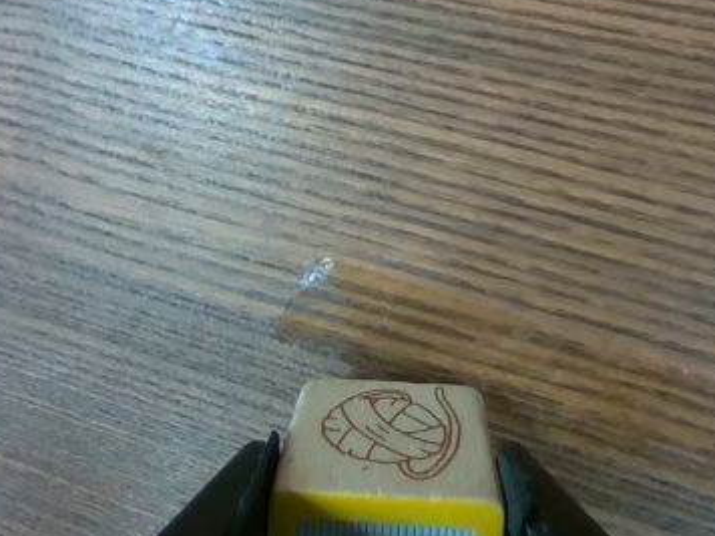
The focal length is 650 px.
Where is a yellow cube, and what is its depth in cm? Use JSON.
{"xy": [384, 496], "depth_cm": 7.8}
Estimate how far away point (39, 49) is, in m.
0.12
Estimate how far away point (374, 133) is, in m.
0.11
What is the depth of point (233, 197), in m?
0.12
